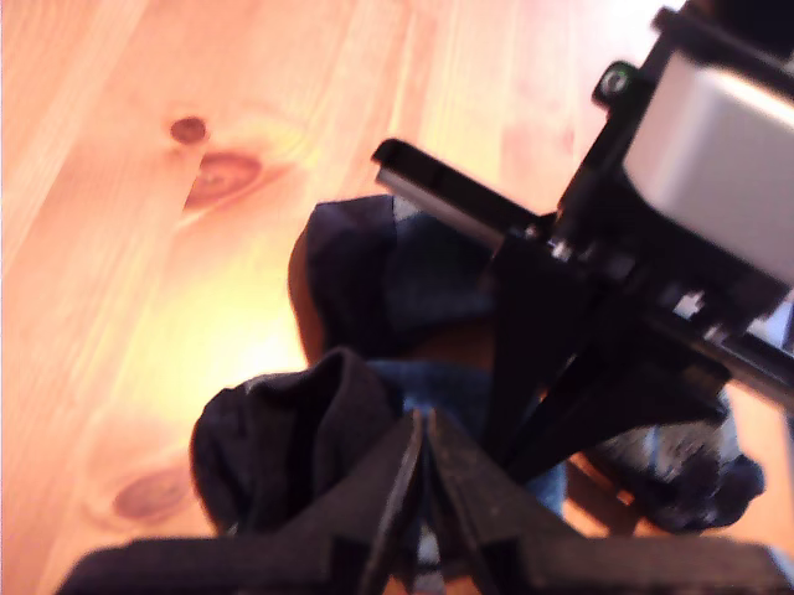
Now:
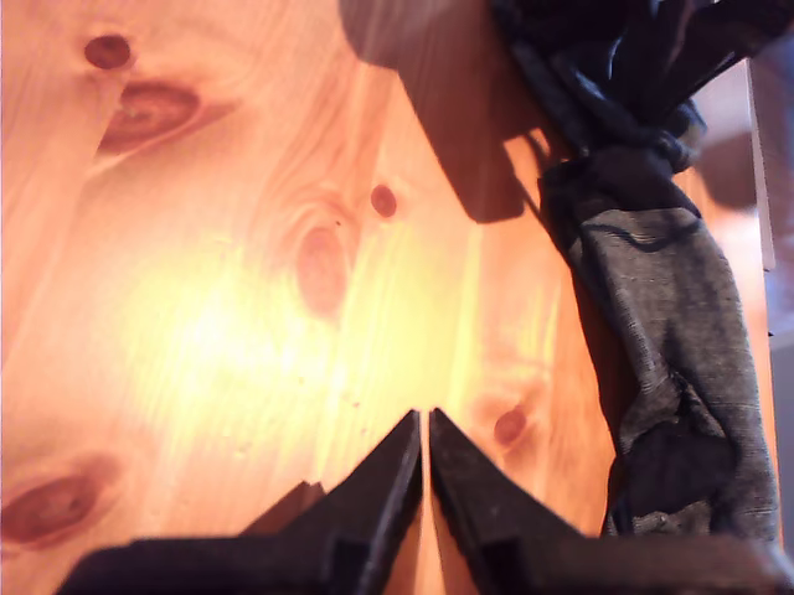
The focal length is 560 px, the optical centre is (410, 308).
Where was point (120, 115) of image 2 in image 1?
[200, 180]
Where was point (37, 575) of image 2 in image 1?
hidden
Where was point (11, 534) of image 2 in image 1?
[125, 513]
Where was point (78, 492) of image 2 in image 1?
[177, 480]
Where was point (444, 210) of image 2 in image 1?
hidden
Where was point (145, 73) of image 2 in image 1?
[218, 146]
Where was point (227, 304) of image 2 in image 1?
[288, 328]
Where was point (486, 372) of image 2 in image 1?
hidden
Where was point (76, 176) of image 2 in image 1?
[168, 229]
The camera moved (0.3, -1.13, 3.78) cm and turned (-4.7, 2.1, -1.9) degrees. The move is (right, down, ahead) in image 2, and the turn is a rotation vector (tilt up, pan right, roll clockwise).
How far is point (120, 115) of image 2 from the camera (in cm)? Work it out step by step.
In image 1: (200, 180)
Lens distortion: small
With the camera's turn undone = (200, 180) rotated by (4.7, -2.1, 1.9) degrees = (176, 121)
Parallax in x = 176 − 120 = 56 px
Pixels from centre = 176 − 410 = -234 px
Depth = (focal length × move right − pixels from centre × move ahead) ÷ parallax = (560 × 0.3 − (-234) × 3.78) ÷ 56 = (168 − (-884.52)) ÷ 56 = 1052.52 ÷ 56 = 18.8 cm
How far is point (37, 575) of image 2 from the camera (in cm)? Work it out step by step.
In image 1: hidden, so can't triangulate
Depth by eye ≈ 14.9 cm
